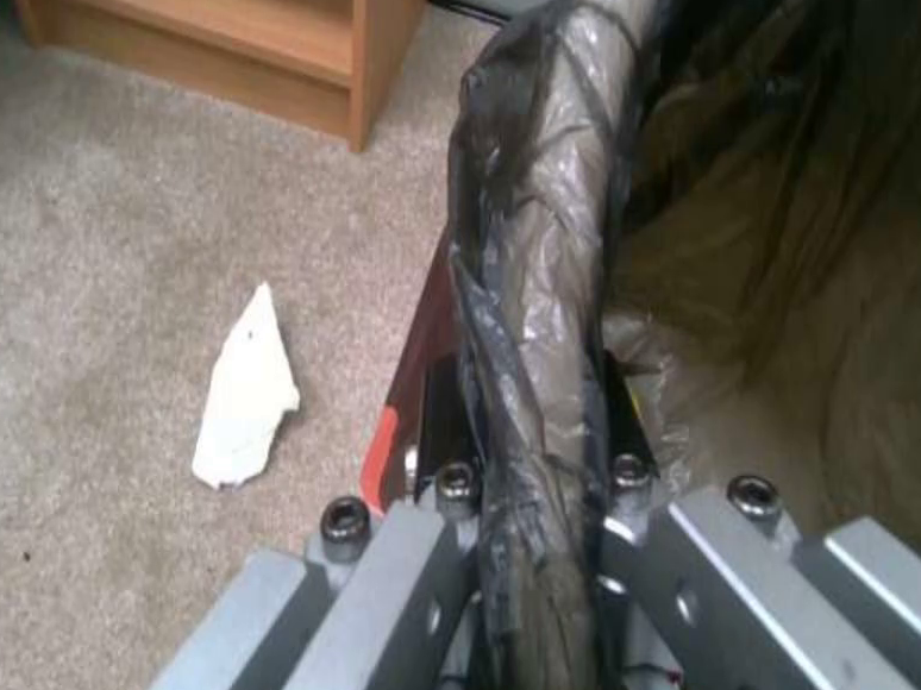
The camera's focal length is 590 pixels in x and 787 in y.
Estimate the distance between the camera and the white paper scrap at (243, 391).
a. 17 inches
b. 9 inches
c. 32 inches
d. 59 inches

a.

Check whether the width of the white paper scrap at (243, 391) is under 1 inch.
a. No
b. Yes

a.

